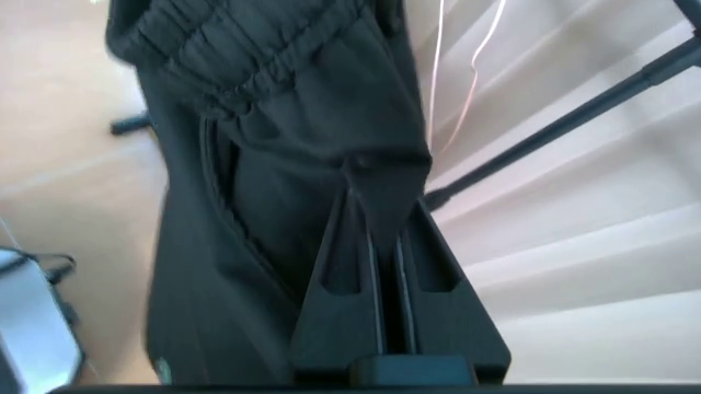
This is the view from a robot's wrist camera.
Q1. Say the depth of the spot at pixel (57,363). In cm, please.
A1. 67.4

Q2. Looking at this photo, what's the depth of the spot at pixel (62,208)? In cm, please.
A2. 97.0

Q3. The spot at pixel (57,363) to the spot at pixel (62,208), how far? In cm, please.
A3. 47.8

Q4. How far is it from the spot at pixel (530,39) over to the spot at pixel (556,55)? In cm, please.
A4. 6.6

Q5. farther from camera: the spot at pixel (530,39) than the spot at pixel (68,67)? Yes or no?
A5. no

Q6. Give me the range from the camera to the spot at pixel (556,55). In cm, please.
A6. 61.4

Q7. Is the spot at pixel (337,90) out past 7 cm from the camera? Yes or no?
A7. yes

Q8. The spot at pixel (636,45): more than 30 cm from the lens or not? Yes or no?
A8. yes

